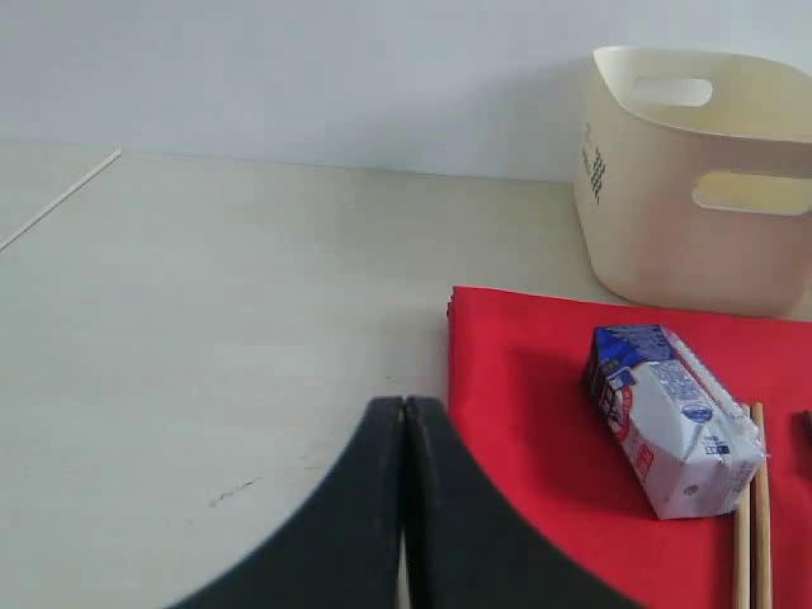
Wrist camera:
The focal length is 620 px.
Given the red cloth located at <525, 419> and the milk carton located at <692, 444>, the farther one from the lens is the red cloth.
A grasp on the milk carton located at <692, 444> requires a jaw opening of about 0.059 m.
The real-world distance between the milk carton located at <692, 444> and the red cloth located at <525, 419> is approximately 0.093 m.
